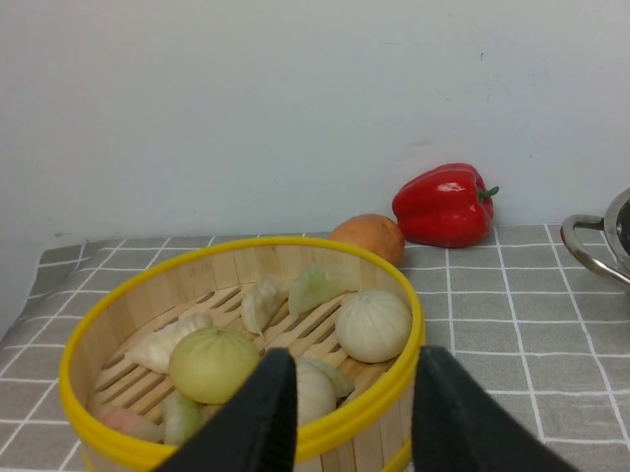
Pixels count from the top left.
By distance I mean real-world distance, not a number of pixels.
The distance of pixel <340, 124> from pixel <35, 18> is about 28.6 centimeters.
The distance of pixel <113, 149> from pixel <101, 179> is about 3.7 centimeters.
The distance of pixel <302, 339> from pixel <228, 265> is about 9.4 centimeters.
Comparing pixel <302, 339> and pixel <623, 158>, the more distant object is pixel <623, 158>.
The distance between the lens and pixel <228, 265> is 46.0 centimeters.
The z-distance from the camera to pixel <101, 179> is 61.2 centimeters.
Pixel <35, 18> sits 54.1 centimeters from the camera.
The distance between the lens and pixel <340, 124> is 55.8 centimeters.
